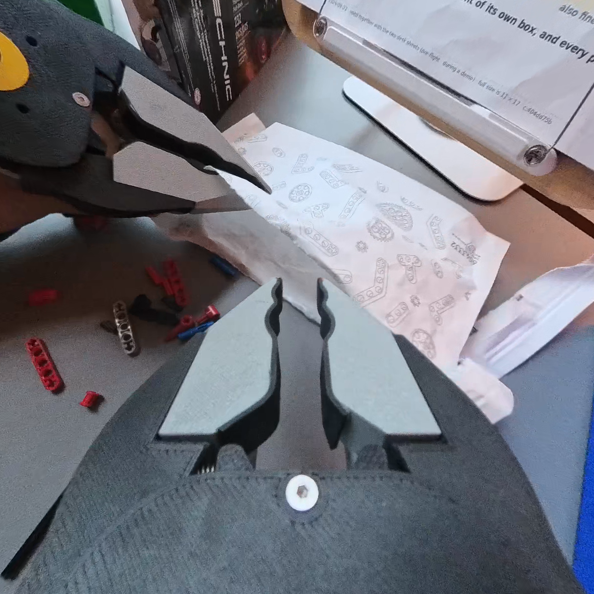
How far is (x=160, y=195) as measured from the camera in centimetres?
14.9

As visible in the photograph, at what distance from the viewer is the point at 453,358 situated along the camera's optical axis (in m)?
0.178

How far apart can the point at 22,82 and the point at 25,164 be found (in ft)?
0.108

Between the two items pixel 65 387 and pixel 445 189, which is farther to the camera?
pixel 445 189

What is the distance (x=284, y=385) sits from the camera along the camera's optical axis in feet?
0.570

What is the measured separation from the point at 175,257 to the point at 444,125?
229 millimetres

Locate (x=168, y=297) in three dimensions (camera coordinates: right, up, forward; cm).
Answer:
(-9.1, -0.1, 19.2)

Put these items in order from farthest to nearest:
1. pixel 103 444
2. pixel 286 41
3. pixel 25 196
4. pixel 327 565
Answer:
pixel 286 41 > pixel 25 196 > pixel 103 444 > pixel 327 565

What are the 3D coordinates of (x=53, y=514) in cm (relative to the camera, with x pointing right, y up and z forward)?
(-12.3, -11.0, 13.5)

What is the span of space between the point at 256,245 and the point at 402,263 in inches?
4.30

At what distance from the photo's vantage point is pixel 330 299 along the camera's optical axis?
11.5 cm

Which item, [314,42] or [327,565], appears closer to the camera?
[327,565]

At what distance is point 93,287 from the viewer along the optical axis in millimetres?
194

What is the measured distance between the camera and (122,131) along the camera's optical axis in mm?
160

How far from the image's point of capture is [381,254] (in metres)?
0.187

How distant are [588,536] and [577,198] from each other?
0.206m

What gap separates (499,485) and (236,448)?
0.180ft

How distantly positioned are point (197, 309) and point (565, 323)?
271 millimetres

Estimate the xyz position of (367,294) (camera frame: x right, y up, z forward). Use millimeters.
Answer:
(45, 1, 174)

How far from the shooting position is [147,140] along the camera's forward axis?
0.525ft

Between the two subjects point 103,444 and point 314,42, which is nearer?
point 103,444

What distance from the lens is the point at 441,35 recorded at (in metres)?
0.196

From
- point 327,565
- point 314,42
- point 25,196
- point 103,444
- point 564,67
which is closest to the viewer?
point 327,565
